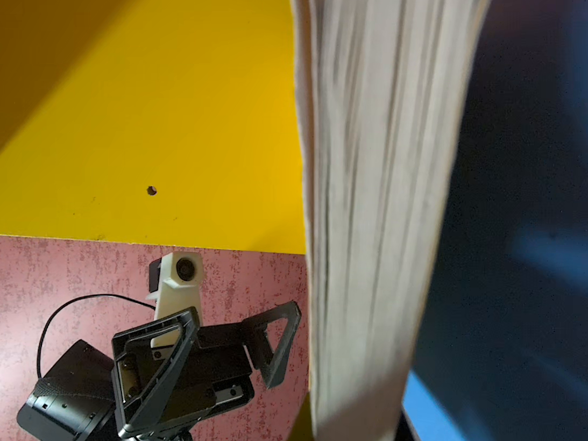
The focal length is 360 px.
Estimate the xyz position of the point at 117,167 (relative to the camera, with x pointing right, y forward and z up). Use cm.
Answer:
(-11.3, 25.5, 3.3)

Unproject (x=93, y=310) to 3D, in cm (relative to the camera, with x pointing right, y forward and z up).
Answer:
(-30.4, 61.7, -13.0)

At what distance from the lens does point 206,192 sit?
26.5 cm

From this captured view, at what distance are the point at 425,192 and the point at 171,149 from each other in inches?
9.14

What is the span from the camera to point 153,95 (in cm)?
24.6

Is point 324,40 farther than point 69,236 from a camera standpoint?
No

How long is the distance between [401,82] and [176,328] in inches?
10.21

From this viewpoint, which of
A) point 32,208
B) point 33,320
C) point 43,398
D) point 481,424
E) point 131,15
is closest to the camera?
point 481,424

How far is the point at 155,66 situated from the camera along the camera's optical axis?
0.796ft

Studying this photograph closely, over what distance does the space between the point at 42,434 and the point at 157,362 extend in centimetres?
16.0

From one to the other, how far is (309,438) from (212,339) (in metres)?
0.29

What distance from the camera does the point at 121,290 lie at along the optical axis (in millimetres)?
614

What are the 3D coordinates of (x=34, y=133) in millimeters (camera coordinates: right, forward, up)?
(-157, 246, 51)

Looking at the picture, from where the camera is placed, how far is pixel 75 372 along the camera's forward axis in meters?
0.36

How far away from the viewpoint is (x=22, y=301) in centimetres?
60.3

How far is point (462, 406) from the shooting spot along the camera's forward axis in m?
0.10

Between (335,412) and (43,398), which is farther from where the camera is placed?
(43,398)

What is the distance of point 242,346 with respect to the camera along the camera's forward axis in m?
0.36

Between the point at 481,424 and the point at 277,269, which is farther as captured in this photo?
the point at 277,269

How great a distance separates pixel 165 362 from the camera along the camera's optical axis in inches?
10.33

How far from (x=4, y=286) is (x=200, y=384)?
444 millimetres

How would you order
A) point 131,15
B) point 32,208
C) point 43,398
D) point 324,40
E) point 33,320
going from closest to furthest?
point 324,40 → point 131,15 → point 32,208 → point 43,398 → point 33,320

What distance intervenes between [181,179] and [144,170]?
0.075 ft
